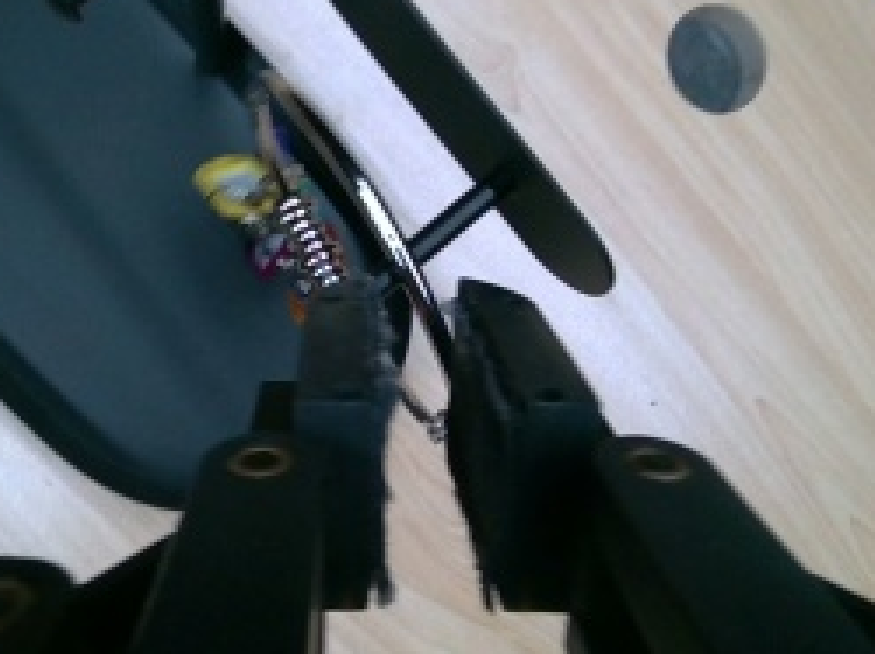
**Question:** Which way should I push the grey round cap at pixel (715, 57) to get it farther from the end peg: right or left, from the camera's view?
**Answer:** Right

**Question:** Suppose the grey round cap at pixel (715, 57) and the end peg swapped positions. From the camera's view, which side of the grey round cap at pixel (715, 57) would the end peg sit on, left or right?
**Answer:** Right

**Question:** If the camera may only move in a straight line, which of the grey round cap at pixel (715, 57) or the end peg is the shorter trip to bump?
**Answer:** The end peg

**Question:** If the photo is trimmed a little at a time from the bottom, which of the end peg or the grey round cap at pixel (715, 57) gets cut off first?
**Answer:** The end peg

**Question:** A rope from the camera is just long enough to reach the end peg. Would it reach the grey round cap at pixel (715, 57) too?
**Answer:** No

